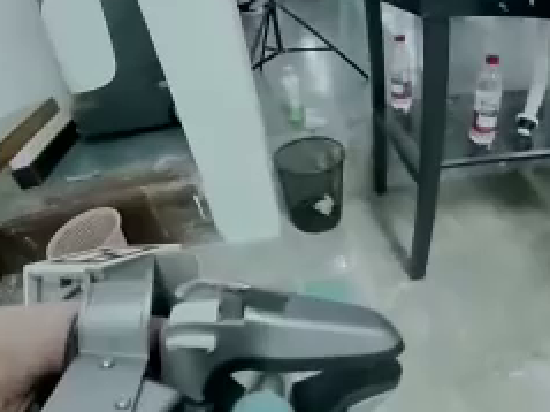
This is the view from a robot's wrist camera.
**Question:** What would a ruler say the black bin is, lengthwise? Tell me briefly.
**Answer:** Maybe 13.2 in.

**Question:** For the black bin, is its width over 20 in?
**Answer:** No

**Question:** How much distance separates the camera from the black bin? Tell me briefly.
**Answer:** Close to 43.4 in.

